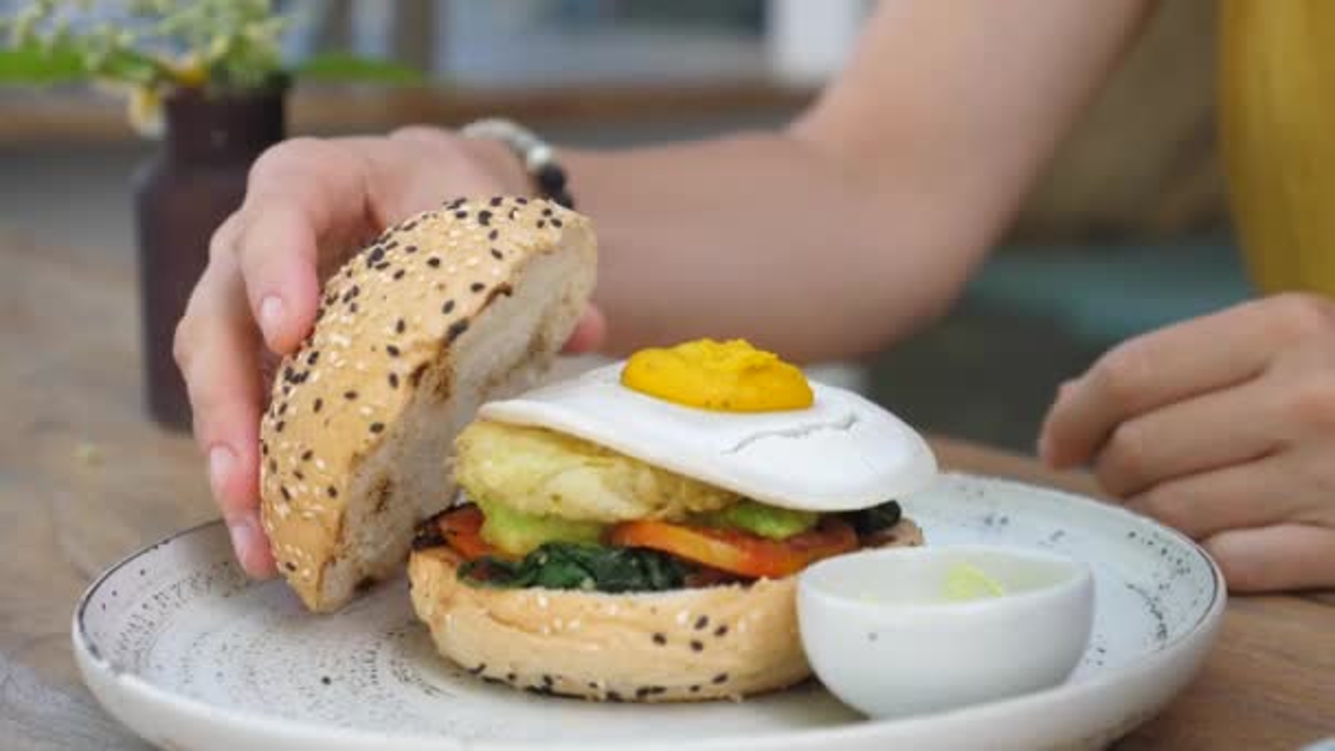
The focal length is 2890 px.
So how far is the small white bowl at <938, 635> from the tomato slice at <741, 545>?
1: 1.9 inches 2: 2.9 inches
2
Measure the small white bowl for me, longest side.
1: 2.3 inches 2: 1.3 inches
1
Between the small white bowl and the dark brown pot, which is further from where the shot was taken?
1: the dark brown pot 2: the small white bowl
1
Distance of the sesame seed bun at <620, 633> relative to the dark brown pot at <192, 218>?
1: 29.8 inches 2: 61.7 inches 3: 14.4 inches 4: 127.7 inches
3
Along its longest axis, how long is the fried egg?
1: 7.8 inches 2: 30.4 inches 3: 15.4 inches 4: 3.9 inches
4
